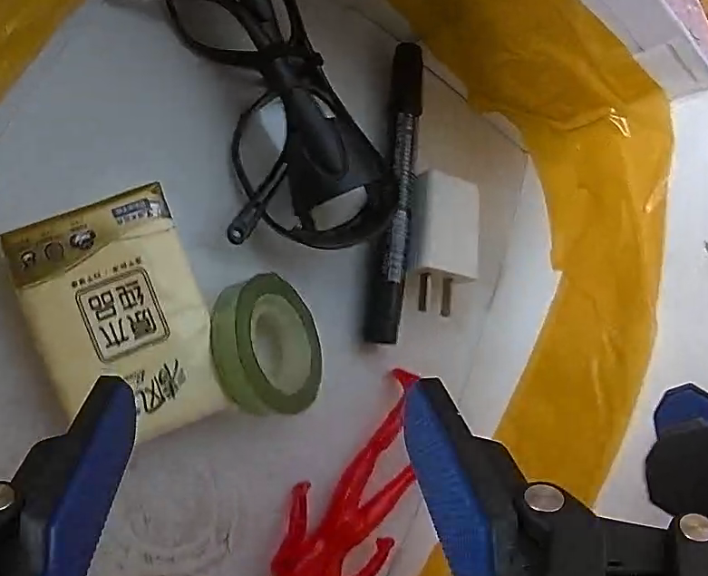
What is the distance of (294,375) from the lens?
0.19 meters

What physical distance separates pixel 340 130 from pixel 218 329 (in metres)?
0.08

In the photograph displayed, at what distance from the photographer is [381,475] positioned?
0.708 ft

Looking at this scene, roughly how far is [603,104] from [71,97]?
227 millimetres

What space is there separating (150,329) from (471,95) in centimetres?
19.5

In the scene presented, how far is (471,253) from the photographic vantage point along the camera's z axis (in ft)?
0.76

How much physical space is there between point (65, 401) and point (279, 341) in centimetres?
7.3

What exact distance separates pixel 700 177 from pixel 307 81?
0.523 ft

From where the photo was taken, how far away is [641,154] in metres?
0.22

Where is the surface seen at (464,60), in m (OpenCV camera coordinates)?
(0.055, -0.106, 0.245)

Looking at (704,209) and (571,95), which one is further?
(571,95)

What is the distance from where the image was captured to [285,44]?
0.625 feet

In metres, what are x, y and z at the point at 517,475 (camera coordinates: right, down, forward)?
(0.029, 0.033, 0.091)

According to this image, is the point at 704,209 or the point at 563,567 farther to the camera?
the point at 704,209

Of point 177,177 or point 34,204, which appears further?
point 177,177

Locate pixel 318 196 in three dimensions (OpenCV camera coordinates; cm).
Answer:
(-1.2, -3.2, 19.2)

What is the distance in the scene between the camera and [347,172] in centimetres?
19.4

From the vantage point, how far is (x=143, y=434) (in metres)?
0.15

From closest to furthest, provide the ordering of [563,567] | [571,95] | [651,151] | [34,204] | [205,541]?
[563,567], [34,204], [205,541], [651,151], [571,95]

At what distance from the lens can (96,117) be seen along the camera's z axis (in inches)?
6.88

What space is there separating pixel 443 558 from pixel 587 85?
0.21m

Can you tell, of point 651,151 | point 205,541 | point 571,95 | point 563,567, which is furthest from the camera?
point 571,95

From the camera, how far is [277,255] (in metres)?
0.21
